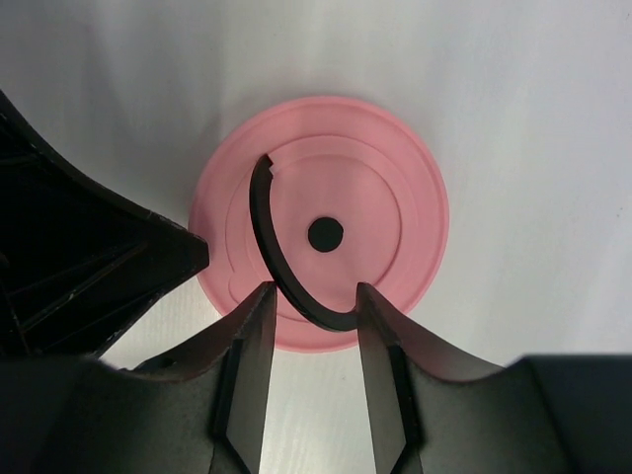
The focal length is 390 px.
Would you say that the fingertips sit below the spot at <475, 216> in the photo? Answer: Yes.
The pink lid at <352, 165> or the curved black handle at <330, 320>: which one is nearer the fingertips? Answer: The curved black handle.
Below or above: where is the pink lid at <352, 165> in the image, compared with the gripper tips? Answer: Above.
